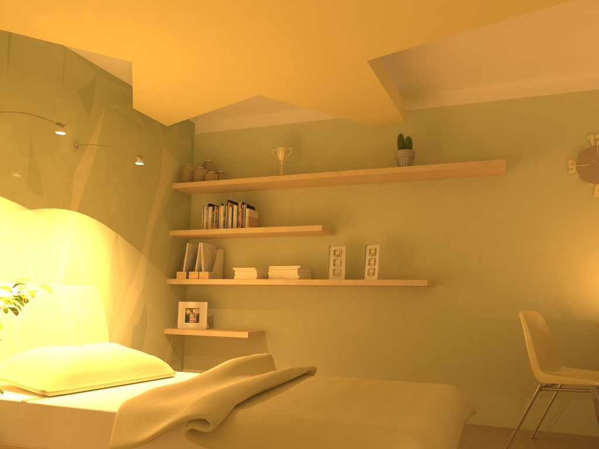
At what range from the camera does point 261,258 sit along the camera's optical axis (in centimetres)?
430

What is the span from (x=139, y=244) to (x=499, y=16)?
2856mm

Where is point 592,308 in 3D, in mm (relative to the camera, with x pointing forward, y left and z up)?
(3404, -1925, -551)

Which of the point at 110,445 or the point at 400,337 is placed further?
the point at 400,337

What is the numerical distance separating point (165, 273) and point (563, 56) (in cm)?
328

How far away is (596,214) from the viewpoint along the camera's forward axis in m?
3.47

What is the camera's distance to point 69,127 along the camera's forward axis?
332 cm

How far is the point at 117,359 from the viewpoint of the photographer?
2.67 metres

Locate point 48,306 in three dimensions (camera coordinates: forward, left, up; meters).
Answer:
(2.97, 1.44, -0.47)

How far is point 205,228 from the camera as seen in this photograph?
4.27m

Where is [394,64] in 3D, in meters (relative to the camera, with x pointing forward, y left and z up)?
(3.47, -0.64, 1.07)

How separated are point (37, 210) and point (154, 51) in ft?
3.84

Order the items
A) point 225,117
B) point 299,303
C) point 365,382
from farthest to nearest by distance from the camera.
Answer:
point 225,117 > point 299,303 > point 365,382

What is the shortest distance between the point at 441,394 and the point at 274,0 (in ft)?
6.24

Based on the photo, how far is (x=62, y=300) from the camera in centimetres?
308

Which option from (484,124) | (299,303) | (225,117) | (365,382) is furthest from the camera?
(225,117)

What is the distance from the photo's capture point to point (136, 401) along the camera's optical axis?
2007 mm

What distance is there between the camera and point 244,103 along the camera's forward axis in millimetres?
4227

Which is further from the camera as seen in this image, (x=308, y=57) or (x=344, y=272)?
(x=344, y=272)

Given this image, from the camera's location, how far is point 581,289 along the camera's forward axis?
11.3ft

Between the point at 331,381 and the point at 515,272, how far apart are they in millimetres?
1735

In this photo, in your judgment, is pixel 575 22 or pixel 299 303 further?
pixel 299 303

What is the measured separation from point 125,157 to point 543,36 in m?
2.90
